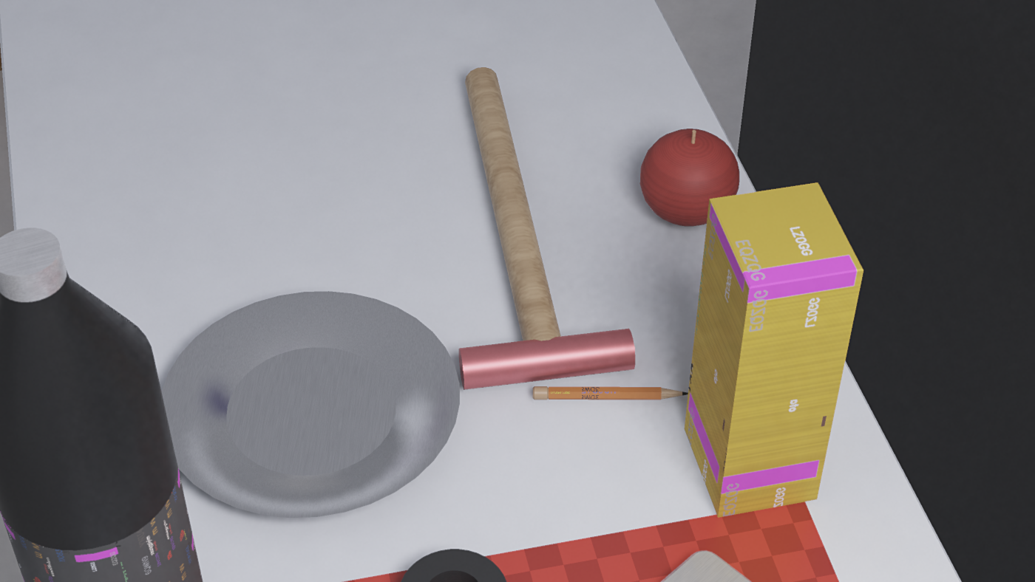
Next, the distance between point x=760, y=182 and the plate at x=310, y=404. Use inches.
roughly 33.2 in
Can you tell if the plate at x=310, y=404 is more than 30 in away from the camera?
yes
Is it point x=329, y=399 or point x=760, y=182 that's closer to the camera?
point x=329, y=399
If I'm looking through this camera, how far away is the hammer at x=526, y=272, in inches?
roughly 45.1 in
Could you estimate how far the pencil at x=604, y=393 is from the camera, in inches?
roughly 43.1 in
